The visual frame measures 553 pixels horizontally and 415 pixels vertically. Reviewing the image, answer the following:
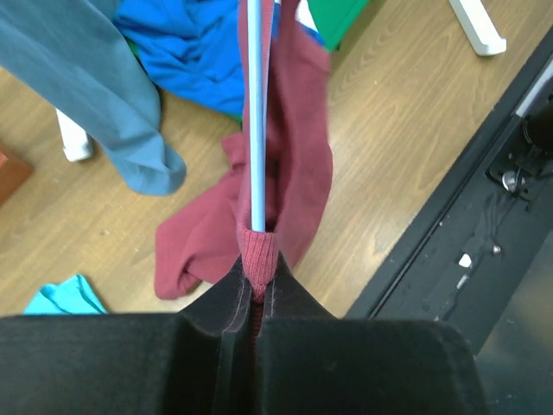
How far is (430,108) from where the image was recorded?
0.49m

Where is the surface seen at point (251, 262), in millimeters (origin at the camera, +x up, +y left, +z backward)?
(-15, 8, -103)

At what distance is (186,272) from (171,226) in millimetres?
64

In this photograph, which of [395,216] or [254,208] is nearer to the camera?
[254,208]

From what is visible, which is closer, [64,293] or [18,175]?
[64,293]

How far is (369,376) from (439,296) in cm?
45.0

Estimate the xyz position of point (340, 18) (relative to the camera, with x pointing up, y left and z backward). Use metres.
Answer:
(0.295, -0.094, -0.513)

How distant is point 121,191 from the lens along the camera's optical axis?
450 mm

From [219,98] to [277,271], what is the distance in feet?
1.13

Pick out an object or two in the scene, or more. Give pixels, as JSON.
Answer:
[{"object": "thin light-blue wire hanger", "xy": [256, 111]}]

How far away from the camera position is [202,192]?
452 millimetres

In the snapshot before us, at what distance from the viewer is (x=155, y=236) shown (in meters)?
0.43

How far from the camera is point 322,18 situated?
51.3cm

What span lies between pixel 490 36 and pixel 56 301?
686 mm

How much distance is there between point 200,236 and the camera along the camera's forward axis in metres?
0.40

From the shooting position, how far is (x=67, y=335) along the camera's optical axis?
0.03 m

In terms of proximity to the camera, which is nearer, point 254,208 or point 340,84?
point 254,208

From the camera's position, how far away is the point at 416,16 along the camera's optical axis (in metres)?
0.52
